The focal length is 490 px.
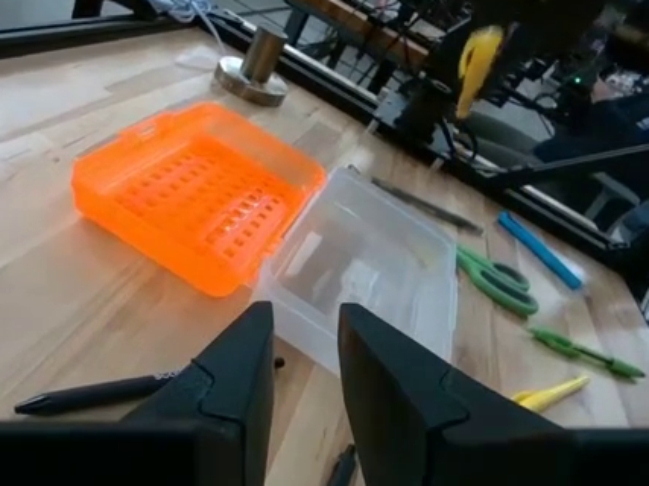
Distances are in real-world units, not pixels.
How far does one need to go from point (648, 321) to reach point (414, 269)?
0.385 m

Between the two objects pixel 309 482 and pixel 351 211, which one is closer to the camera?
pixel 309 482

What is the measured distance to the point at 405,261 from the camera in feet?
1.543

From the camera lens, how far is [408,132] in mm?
730

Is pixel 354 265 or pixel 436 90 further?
pixel 436 90

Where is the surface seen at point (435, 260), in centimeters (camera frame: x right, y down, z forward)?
(9.9, 1.6, 46.0)

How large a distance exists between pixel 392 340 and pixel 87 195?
25.8cm

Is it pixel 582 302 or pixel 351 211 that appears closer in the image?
pixel 351 211

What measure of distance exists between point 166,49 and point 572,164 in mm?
567

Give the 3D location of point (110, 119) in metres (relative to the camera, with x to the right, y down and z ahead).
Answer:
(-0.189, -0.109, 0.415)

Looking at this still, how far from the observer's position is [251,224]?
0.388m

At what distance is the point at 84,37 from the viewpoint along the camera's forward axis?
50.0cm

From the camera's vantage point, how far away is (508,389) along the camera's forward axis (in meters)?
0.396

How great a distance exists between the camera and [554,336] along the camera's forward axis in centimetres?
48.6

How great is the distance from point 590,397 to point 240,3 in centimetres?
460.3

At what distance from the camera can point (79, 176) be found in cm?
29.7

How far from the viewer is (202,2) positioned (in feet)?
2.299

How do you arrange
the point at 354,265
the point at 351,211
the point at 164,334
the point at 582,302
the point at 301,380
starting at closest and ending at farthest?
the point at 164,334
the point at 301,380
the point at 354,265
the point at 351,211
the point at 582,302

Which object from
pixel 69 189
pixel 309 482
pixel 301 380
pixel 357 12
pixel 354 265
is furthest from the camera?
pixel 357 12

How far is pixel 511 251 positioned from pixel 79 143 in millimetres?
498

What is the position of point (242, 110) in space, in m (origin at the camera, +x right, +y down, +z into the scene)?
(-0.098, -0.156, 0.572)

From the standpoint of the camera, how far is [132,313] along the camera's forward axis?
26.9 centimetres

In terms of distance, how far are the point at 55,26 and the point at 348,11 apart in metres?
1.374
